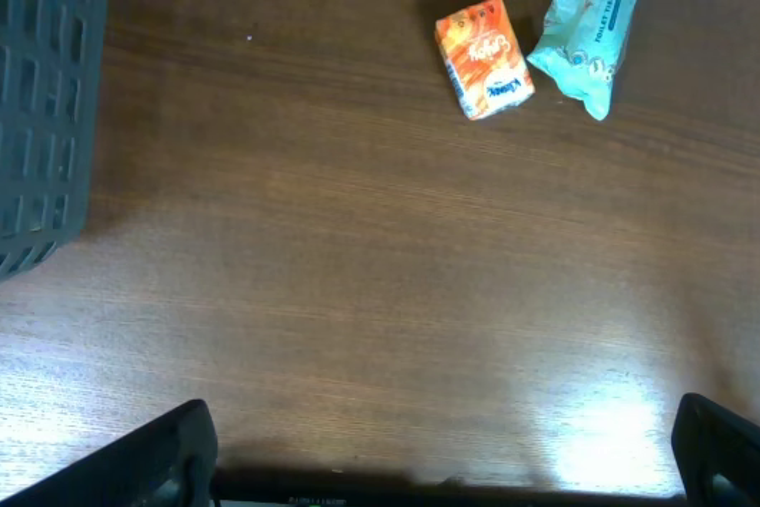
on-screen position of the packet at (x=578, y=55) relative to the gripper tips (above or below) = above
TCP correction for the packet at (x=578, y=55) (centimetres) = 10 right, 6 up
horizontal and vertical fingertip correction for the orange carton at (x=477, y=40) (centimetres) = 2 right, 7 up
